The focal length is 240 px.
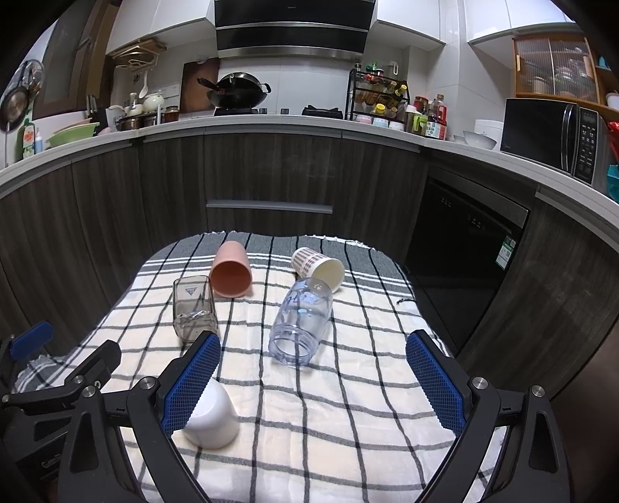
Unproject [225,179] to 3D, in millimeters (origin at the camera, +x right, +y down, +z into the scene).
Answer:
(-390, -386, 965)

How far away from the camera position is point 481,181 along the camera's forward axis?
0.574 m

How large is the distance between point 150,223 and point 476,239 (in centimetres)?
145.3

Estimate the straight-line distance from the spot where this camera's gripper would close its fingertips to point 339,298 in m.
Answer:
0.301

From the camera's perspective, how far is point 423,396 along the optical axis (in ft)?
0.838

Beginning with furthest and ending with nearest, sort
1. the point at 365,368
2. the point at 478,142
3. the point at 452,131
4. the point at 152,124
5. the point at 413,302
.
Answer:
the point at 152,124
the point at 452,131
the point at 478,142
the point at 413,302
the point at 365,368

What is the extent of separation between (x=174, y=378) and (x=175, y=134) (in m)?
1.140

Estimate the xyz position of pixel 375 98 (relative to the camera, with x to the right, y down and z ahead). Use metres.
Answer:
(0.371, -0.993, 1.121)

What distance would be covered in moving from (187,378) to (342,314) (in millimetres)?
333

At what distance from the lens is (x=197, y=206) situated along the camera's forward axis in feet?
3.345

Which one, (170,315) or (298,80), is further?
(298,80)

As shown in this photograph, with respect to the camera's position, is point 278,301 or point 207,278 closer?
point 207,278

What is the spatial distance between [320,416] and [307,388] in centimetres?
4.2

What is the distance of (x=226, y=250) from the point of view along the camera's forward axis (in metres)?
0.413

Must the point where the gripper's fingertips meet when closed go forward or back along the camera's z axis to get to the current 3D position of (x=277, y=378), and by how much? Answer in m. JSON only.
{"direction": "forward", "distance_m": 0.144}

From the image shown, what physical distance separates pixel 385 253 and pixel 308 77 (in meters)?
1.197

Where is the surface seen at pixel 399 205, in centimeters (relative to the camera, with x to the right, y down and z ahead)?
(40.3, -28.5, 104.1)

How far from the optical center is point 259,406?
0.769 feet

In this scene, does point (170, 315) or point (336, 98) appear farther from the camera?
point (336, 98)

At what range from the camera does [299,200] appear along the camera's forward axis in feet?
3.379

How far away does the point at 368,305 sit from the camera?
417mm

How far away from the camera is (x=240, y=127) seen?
0.844 m

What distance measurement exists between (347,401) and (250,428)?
0.119 meters

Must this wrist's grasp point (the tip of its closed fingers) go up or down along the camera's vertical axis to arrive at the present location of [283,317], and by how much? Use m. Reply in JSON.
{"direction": "down", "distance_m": 0.027}

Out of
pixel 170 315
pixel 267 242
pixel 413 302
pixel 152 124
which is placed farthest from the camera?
pixel 152 124

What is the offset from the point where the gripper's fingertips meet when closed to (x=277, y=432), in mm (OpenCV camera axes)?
(-39, 143, 80)

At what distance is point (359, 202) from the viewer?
1.037 metres
